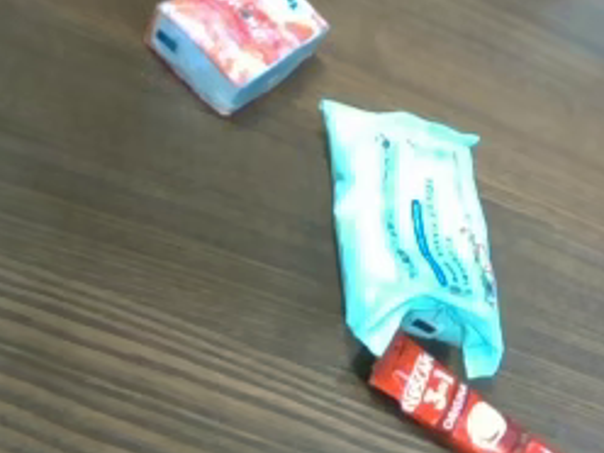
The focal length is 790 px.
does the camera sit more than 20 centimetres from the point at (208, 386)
yes
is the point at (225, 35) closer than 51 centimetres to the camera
yes
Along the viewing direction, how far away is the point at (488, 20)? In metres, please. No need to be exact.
0.49 metres
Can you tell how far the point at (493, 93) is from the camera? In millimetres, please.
459 millimetres
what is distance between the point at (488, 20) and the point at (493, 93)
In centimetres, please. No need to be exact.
6 centimetres
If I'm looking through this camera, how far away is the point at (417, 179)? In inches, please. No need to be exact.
14 inches
